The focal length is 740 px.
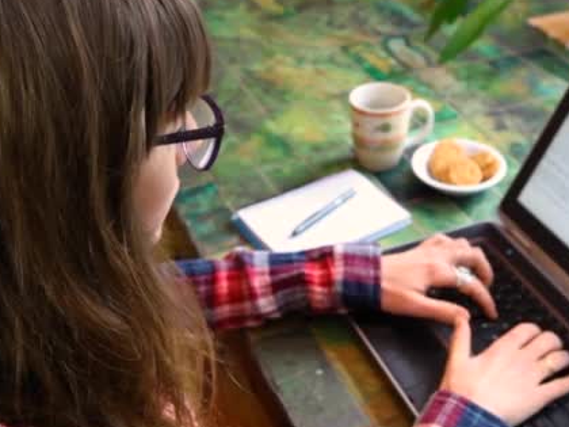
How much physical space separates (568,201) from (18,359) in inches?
21.2

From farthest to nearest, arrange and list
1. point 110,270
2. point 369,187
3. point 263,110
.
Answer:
1. point 263,110
2. point 369,187
3. point 110,270

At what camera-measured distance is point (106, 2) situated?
1.46 ft

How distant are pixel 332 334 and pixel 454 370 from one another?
0.47ft

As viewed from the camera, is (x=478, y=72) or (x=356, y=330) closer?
(x=356, y=330)

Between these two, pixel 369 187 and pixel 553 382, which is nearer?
pixel 553 382

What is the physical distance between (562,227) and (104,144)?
0.49 meters

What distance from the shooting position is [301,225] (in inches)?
34.6

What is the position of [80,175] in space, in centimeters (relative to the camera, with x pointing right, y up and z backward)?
(-13, 2, -47)

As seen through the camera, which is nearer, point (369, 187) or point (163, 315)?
point (163, 315)

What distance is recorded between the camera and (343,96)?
1.14m

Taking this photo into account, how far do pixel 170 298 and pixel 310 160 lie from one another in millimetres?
437

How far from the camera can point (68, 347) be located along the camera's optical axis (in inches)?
21.4

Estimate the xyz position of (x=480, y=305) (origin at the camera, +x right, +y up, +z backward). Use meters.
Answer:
(0.20, -0.09, -0.74)

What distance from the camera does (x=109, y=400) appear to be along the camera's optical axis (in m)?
0.58

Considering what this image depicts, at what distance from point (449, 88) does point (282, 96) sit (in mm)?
257

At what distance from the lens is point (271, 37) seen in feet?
4.32

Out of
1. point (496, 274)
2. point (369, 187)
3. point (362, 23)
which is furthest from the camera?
point (362, 23)

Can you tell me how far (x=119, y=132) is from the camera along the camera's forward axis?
47cm

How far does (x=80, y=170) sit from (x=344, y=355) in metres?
0.35

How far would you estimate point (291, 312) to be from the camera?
2.53ft

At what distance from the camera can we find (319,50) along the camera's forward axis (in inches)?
49.9

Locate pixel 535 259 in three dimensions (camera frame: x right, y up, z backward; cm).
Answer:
(27, -5, -78)
